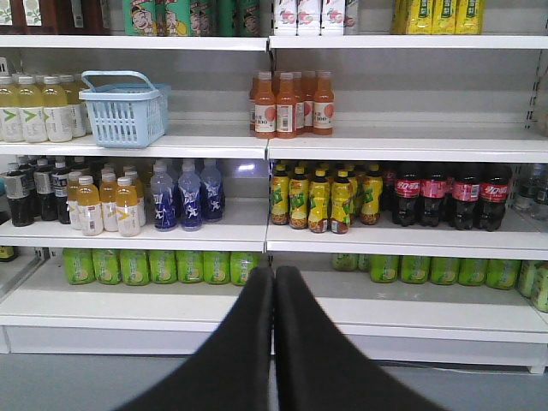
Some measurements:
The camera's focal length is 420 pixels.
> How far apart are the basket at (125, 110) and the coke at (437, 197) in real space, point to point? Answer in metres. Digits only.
0.98
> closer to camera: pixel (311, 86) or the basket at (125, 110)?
basket at (125, 110)
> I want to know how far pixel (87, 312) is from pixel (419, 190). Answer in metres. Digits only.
1.14
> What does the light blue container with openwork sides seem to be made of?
Light blue plastic
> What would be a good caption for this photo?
Rows of bottled and canned drinks line white shelves, with a blue basket among them.
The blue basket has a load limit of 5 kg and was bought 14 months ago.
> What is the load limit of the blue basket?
The load limit of the blue basket is 5 kg.
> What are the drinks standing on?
They are standing on white store-style shelves.
